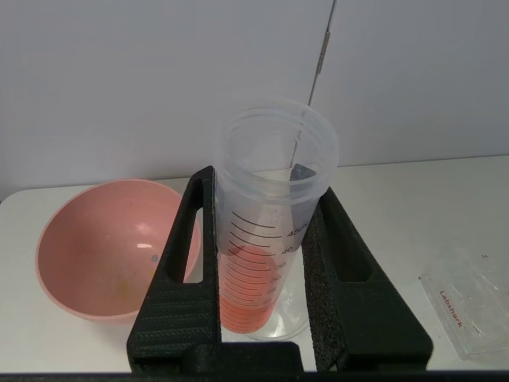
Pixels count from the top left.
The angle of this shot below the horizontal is 51°.
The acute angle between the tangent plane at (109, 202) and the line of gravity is 19°.
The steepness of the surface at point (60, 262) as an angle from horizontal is 71°.
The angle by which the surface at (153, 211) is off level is 64°.
